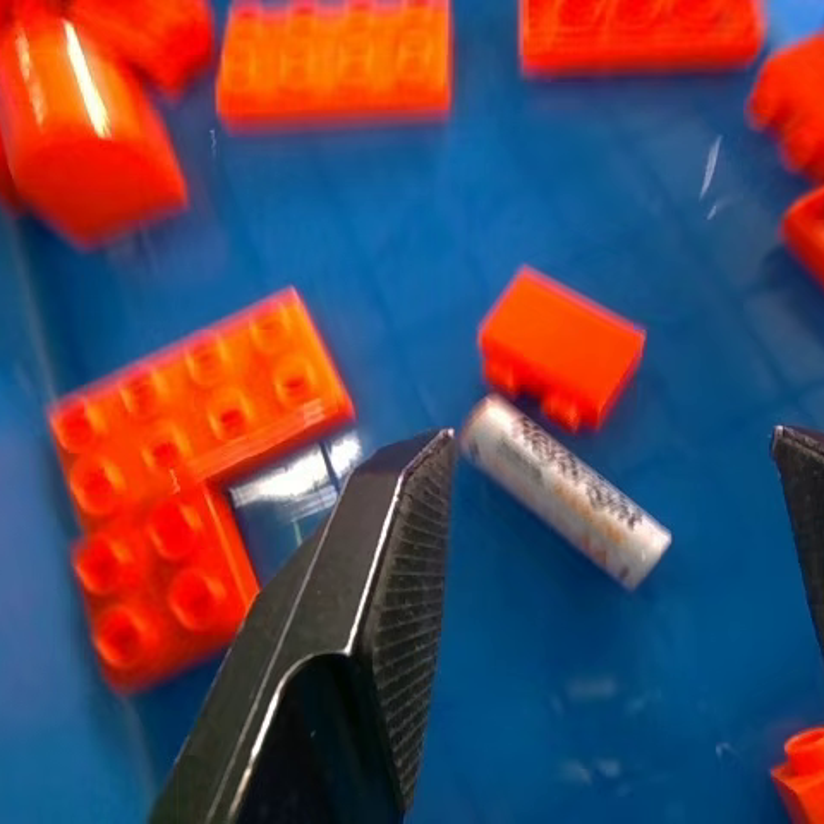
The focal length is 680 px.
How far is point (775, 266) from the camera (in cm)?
16.5
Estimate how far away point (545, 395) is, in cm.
14.5
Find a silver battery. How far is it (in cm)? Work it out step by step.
Location: (507, 445)
Opposite edges: (470, 416), (653, 564)
Span in the image = sqrt((653 - 470)^2 + (564 - 416)^2) = 235 px
Real span ≈ 4.6 cm
Depth = focal length * real span / span in the image = 680 * 4.6 / 235 = 13.3 cm
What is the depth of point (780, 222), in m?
0.170
